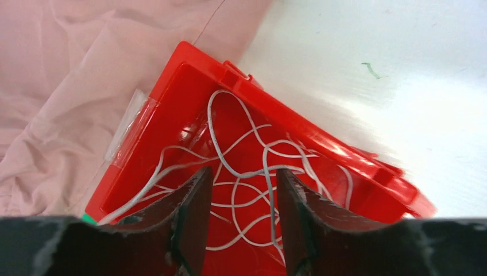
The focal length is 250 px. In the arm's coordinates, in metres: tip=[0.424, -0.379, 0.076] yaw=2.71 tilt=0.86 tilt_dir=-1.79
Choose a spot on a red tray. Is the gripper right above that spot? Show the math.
Red tray: at (169, 123)
Where the gripper would land: (260, 158)
Offset right in the picture ~ -0.046 m
Offset up in the picture ~ 0.027 m
Picture right, in the arm's axes = (cos(yaw), sin(yaw)) = (cos(2.71), sin(2.71)) = (-0.908, 0.418)
Picture up, in the arm's axes = (-sin(yaw), cos(yaw)) = (-0.418, -0.908)
Move = offset right * picture right + offset up * picture up = -0.046 * (-0.908, 0.418) + 0.027 * (-0.418, -0.908) = (0.030, -0.044) m
Goal = tip + move = (0.424, -0.379) + (0.030, -0.044) = (0.454, -0.423) m
Distance to move = sqrt(0.030**2 + (-0.044)**2) = 0.053 m
Lined up (within 0.02 m)? 0.053 >= 0.02, so no
